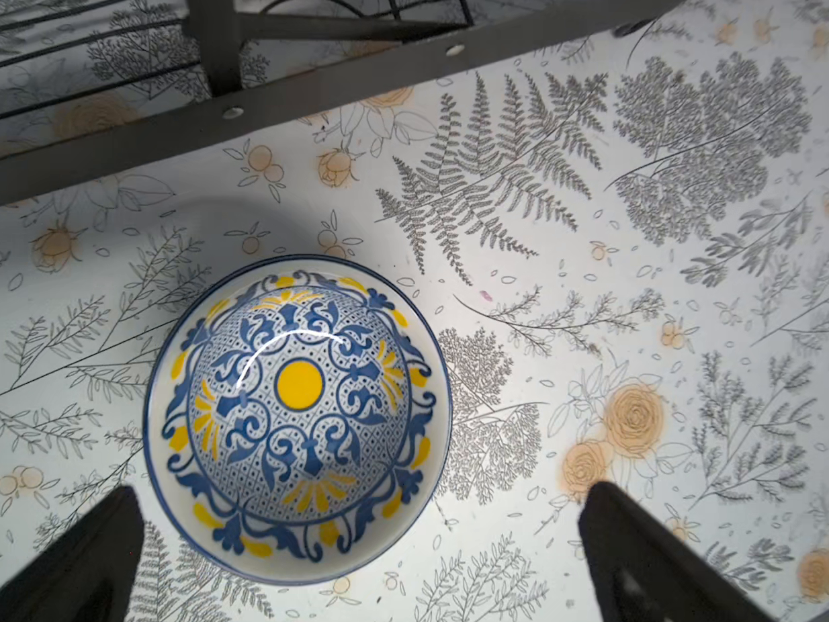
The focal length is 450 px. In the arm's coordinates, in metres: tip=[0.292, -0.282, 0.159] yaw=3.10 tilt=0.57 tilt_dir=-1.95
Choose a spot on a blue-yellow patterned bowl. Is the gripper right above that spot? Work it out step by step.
Blue-yellow patterned bowl: at (299, 385)
Going straight down, the gripper lands at: (302, 376)
Gap right in the image ≈ -0.002 m
Gap up in the image ≈ -0.004 m
Image right, in the arm's axes = (cos(yaw), sin(yaw)) = (cos(3.10), sin(3.10)) = (-0.999, 0.042)
Image up, in the arm's axes = (-sin(yaw), cos(yaw)) = (-0.042, -0.999)
Move = gap right * image right + gap up * image up = -0.002 * (-0.999, 0.042) + (-0.004) * (-0.042, -0.999) = (0.002, 0.004) m
Target = tip + move = (0.292, -0.282) + (0.002, 0.004) = (0.294, -0.278) m
Distance to move = sqrt(0.002^2 + 0.004^2) = 0.004 m
Lined up (within 0.02 m)? 0.004 < 0.02, so yes
